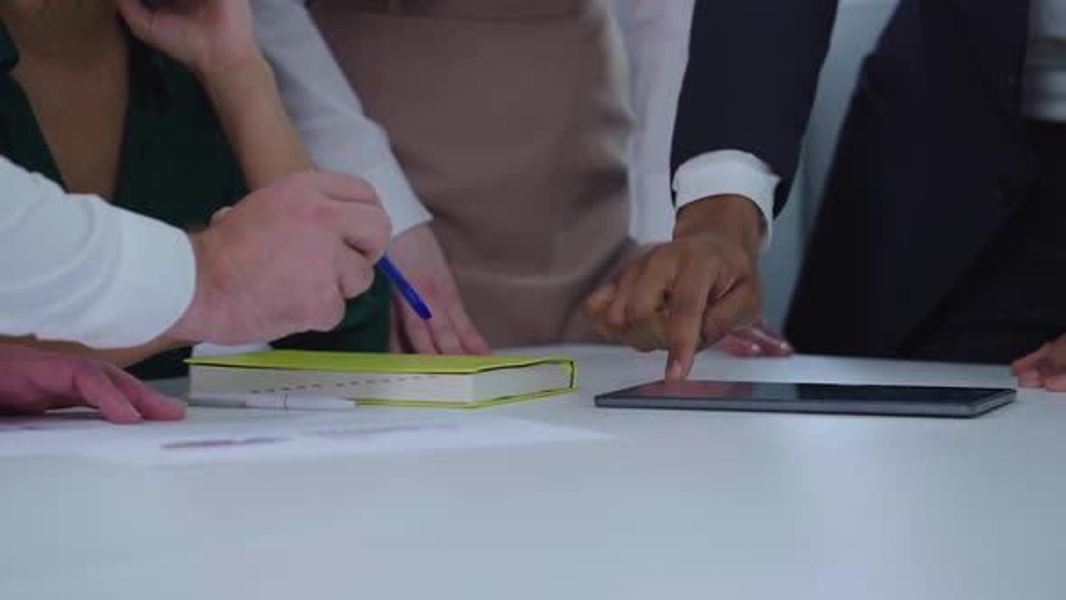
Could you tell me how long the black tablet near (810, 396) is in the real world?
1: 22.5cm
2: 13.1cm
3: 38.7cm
1
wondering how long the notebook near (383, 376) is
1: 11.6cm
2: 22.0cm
2
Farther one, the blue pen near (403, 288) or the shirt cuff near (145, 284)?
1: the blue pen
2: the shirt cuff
1
